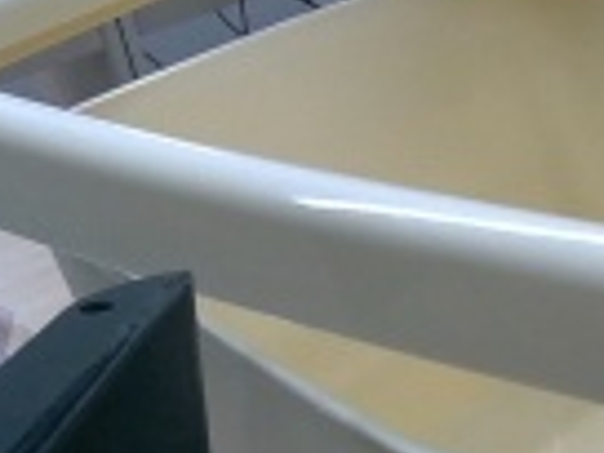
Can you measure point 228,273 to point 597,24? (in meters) 0.159
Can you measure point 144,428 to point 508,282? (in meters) 0.039
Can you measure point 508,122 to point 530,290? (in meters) 0.177
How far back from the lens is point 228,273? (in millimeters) 131
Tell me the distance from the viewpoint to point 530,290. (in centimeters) 9.6
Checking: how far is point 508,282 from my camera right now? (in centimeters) 9.8
